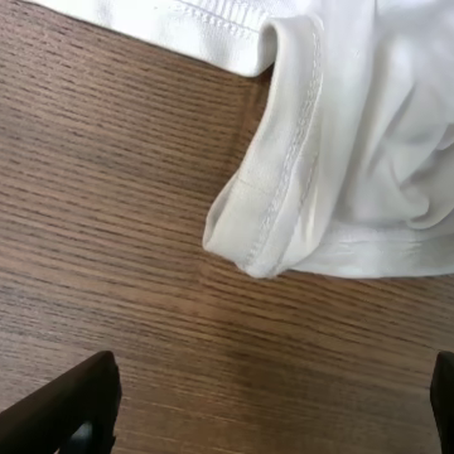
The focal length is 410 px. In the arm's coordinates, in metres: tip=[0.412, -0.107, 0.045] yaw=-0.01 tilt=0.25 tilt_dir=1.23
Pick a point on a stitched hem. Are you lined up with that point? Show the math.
Stitched hem: pixel (267, 208)
Spot straight below the gripper: (264, 285)
Gap right in the picture: about 0.001 m
Gap up in the picture: about 0.029 m
Picture right, in the arm's axes = (cos(yaw), sin(yaw)) = (cos(-0.01), sin(-0.01)) = (1.000, -0.010)
Picture up, in the arm's axes = (-sin(yaw), cos(yaw)) = (0.010, 1.000)
Move = gap right * picture right + gap up * picture up = 0.001 * (1.000, -0.010) + 0.029 * (0.010, 1.000) = (0.001, 0.029) m
Target = tip + move = (0.412, -0.107) + (0.001, 0.029) = (0.413, -0.078) m
Length of the move = sqrt(0.001^2 + 0.029^2) = 0.029 m
Lined up (within 0.02 m)? 0.029 >= 0.02, so no
